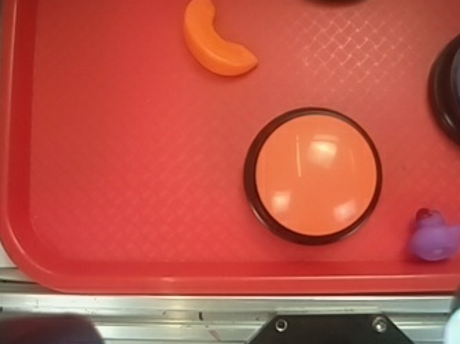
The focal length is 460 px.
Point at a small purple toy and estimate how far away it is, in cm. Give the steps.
Pixel: (435, 237)
Edge pixels: (429, 263), (442, 215)
Span in the image = sqrt((442 - 429)^2 + (263 - 215)^2) = 50 px
Real span ≈ 3.2 cm
Distance = focal length * real span / span in the image = 460 * 3.2 / 50 = 29.4 cm
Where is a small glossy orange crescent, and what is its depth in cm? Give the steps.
Pixel: (216, 39)
Edge pixels: (186, 7), (238, 74)
Span in the image = sqrt((238 - 186)^2 + (74 - 7)^2) = 85 px
Real span ≈ 5.9 cm
Distance = focal length * real span / span in the image = 460 * 5.9 / 85 = 31.9 cm
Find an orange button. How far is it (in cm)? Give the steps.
Pixel: (312, 174)
Edge pixels: (264, 127), (360, 223)
Span in the image = sqrt((360 - 264)^2 + (223 - 127)^2) = 136 px
Real span ≈ 8.3 cm
Distance = focal length * real span / span in the image = 460 * 8.3 / 136 = 28.1 cm
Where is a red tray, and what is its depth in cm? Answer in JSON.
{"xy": [117, 203], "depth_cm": 30.5}
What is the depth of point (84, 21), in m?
0.312
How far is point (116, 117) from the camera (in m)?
0.308
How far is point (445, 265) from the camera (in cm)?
30.0
